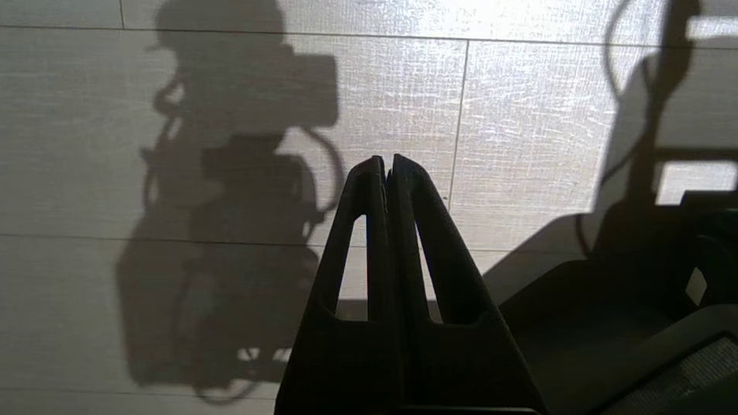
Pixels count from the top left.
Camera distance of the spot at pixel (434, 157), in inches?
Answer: Somewhere near 17.9in.
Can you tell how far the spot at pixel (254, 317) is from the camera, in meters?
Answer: Maybe 0.517m.
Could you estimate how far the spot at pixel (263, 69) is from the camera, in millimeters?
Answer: I'd say 417mm.
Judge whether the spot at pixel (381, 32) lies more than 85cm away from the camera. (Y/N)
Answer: N
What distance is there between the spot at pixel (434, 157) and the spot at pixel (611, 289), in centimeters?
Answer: It's about 22.9cm.
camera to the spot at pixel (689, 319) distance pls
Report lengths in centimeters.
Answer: About 32.9cm from the camera.
